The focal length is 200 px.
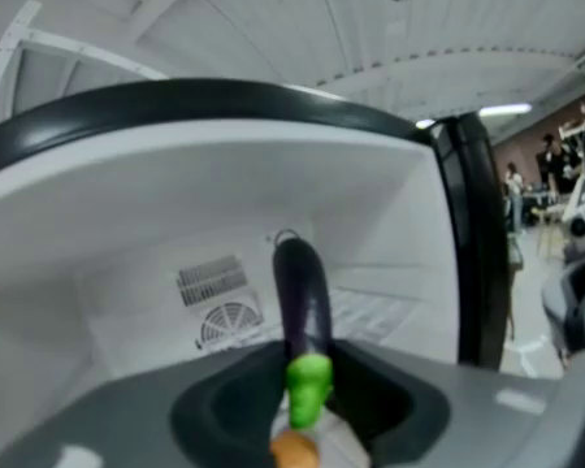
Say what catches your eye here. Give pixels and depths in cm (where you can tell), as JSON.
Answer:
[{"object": "green stem", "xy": [306, 385], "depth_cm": 8.4}, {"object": "dark purple eggplant", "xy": [303, 297]}]

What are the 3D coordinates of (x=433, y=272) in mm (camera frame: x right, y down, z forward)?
(142, 38, 167)

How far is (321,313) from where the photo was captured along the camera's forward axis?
10.5 centimetres

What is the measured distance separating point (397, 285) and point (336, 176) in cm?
14.7

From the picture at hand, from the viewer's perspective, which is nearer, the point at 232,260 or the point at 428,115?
the point at 232,260

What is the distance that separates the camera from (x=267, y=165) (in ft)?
0.338

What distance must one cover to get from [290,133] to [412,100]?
380.8 centimetres

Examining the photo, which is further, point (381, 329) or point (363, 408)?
point (381, 329)

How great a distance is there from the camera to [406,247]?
188 mm

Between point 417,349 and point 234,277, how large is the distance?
257 millimetres

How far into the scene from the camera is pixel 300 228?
313 millimetres

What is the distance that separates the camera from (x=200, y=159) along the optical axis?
0.074 metres

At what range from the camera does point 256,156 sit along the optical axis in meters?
0.089

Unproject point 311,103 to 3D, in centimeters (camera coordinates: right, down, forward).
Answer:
(0.9, -6.6, 8.9)

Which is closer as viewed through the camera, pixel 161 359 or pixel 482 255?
pixel 482 255

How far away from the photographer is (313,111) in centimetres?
9.0

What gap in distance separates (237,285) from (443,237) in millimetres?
252

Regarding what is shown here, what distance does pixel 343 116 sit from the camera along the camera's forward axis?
0.332 ft
